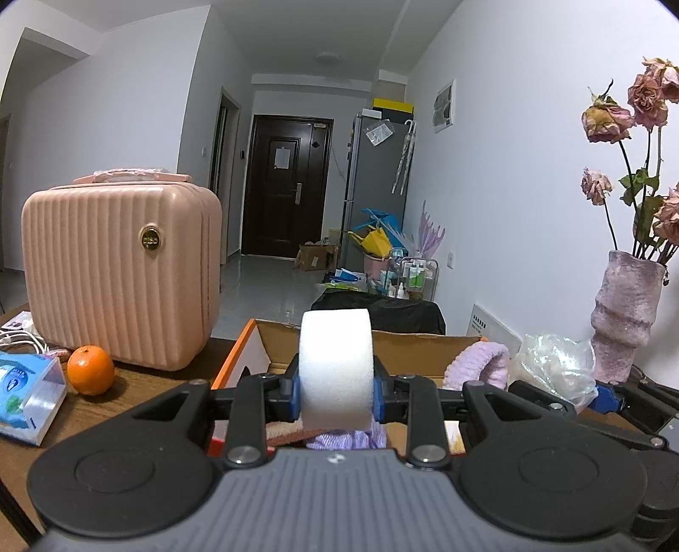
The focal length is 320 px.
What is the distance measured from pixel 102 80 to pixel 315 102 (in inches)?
117.49

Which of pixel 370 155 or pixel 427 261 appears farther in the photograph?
pixel 370 155

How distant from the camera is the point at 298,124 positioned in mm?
4212

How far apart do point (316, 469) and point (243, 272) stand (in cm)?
382.0

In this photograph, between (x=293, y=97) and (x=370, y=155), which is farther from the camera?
(x=293, y=97)

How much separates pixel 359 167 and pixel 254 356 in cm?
267.6

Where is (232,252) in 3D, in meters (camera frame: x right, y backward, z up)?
(-1.534, -4.439, 0.459)

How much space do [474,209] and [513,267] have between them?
1.595 feet

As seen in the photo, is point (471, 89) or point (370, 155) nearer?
point (471, 89)

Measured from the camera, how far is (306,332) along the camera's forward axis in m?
0.130

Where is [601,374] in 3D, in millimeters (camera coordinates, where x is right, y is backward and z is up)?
(470, -403, -161)

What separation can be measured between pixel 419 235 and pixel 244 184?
304.2cm

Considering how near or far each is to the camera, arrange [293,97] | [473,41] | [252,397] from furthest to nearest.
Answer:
1. [293,97]
2. [473,41]
3. [252,397]

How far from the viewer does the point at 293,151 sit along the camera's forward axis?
14.212ft

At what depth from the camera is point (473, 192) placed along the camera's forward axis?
1.523 meters

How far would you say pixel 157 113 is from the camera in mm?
2069

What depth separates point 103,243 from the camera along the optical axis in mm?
297

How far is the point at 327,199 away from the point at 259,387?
4.659 metres

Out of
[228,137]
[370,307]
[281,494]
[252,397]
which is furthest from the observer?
[228,137]

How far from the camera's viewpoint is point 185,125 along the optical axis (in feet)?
7.202

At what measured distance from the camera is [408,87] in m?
2.919

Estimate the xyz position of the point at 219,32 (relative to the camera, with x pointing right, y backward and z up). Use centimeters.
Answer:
(-115.5, -220.4, 245.1)

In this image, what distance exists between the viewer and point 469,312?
149.1 centimetres
